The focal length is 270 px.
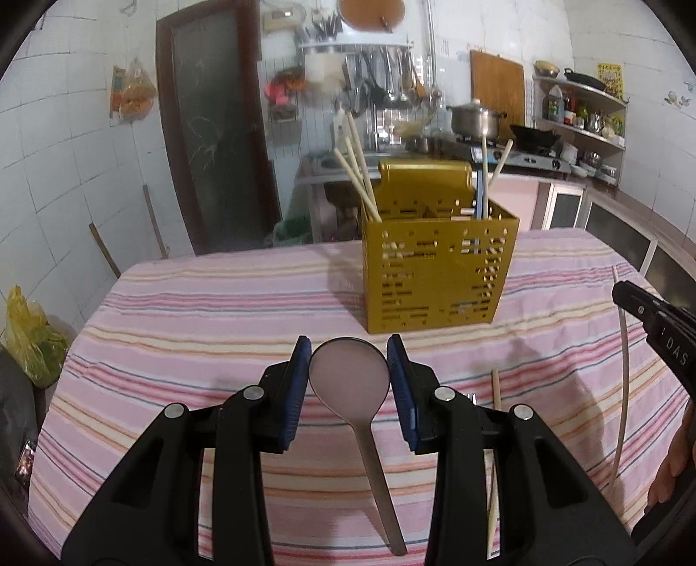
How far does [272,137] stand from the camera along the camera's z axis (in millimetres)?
1279

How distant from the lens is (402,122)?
1.260 m

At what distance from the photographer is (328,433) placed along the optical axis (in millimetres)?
191

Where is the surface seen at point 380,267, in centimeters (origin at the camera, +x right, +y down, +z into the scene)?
(2.8, -0.8, 23.7)

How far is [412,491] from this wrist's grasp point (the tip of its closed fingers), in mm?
129

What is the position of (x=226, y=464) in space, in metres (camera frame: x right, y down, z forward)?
(-0.026, 0.041, 0.043)

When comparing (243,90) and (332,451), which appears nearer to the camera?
(332,451)

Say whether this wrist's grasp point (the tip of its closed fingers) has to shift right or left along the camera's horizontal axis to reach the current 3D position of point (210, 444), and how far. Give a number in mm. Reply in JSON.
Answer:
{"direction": "left", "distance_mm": 39}

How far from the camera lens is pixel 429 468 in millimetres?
158

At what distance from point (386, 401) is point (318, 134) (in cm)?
140.3

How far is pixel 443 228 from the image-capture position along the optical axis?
0.216m

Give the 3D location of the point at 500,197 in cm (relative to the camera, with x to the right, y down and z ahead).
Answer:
(70.3, -36.8, 105.8)

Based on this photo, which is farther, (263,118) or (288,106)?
(263,118)

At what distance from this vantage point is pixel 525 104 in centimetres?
121.1

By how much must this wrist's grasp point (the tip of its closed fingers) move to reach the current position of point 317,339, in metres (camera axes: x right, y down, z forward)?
(-0.032, 0.031, 0.146)

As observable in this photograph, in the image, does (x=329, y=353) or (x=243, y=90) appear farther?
(x=243, y=90)

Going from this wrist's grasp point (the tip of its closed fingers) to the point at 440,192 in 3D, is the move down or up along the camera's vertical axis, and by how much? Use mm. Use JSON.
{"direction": "up", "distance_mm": 128}

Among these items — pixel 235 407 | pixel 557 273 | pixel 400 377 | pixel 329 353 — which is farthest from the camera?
pixel 557 273

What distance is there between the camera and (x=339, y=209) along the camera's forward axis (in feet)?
3.642

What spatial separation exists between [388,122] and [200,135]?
3.479 ft

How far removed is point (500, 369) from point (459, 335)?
0.199 feet

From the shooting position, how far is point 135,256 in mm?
1209

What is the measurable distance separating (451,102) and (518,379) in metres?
1.553

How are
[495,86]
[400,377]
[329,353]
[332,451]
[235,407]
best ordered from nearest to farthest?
[235,407] → [400,377] → [329,353] → [332,451] → [495,86]

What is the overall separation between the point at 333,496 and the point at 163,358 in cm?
23.7

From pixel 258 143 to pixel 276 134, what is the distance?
0.118 metres

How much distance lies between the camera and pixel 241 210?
1508 millimetres
